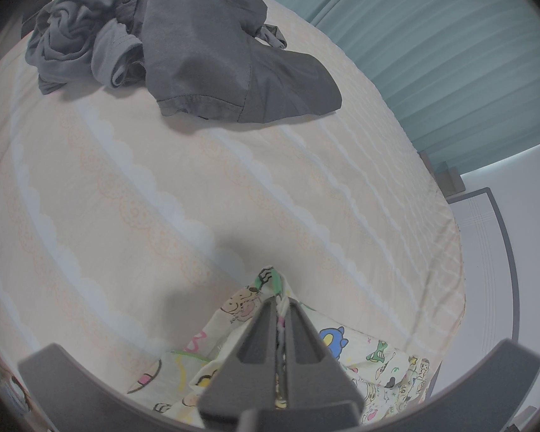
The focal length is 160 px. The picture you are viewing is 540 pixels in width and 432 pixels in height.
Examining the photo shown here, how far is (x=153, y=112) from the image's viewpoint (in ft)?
0.358

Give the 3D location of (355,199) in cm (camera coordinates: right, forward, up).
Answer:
(11.8, 20.9, 2.3)

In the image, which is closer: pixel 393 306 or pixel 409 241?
pixel 393 306

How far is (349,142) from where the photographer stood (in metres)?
0.250

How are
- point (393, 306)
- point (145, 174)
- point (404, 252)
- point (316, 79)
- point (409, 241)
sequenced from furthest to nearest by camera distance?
1. point (409, 241)
2. point (404, 252)
3. point (393, 306)
4. point (316, 79)
5. point (145, 174)

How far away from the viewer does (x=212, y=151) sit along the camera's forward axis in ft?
0.419

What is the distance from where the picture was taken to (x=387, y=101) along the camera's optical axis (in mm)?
912

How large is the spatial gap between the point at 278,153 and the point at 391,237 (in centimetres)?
24.5

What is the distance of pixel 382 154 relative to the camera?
33.1 cm

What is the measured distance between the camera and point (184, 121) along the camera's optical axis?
0.398 ft

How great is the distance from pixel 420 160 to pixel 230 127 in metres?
1.197

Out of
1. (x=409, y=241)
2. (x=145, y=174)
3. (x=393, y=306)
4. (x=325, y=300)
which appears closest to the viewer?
(x=145, y=174)

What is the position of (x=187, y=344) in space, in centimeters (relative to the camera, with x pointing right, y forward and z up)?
(-5.5, 8.4, -8.3)

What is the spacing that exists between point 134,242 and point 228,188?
0.254 ft

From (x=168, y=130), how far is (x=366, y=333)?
30.8 centimetres

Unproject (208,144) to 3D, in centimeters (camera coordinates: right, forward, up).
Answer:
(-5.2, 12.8, 6.0)

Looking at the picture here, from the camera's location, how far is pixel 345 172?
0.706 feet

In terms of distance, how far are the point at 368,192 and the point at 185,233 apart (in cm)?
25.9

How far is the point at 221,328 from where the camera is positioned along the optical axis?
9.4 centimetres

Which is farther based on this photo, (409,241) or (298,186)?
(409,241)

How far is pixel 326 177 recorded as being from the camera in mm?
189

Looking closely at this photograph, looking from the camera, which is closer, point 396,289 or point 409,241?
point 396,289

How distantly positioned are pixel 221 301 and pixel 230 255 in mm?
33
